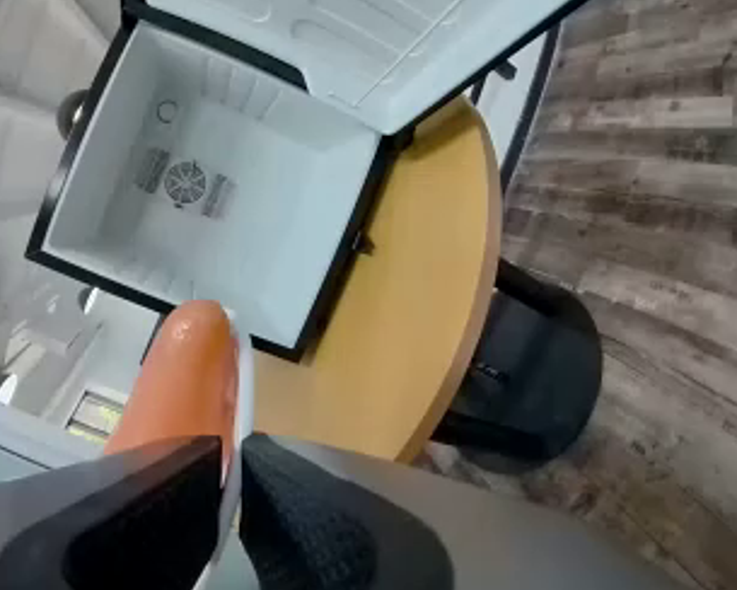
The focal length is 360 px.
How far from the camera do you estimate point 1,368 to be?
269.6cm

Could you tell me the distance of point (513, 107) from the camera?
1.448m

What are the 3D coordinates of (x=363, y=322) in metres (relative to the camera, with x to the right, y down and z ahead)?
(-0.006, 0.039, 0.520)

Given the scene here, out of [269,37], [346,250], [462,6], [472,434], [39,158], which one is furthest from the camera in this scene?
[39,158]

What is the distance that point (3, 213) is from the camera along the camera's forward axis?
2.401m

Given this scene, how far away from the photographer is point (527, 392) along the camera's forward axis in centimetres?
106.3

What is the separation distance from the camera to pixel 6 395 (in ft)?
8.779

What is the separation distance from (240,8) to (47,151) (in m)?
4.368

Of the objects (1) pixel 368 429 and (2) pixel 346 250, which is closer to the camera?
(1) pixel 368 429

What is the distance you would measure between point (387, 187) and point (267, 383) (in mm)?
449

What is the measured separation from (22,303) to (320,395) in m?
4.109

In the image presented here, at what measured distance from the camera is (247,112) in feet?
2.035

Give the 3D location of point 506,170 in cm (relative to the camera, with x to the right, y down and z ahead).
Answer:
(55.4, -46.5, 142.6)

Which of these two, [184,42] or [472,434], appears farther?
[472,434]

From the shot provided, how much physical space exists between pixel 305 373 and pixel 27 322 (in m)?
4.086

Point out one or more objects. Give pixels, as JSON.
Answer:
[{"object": "plate", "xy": [221, 574]}]

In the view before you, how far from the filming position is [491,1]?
12.13 inches

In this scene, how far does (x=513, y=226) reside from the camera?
1346 mm
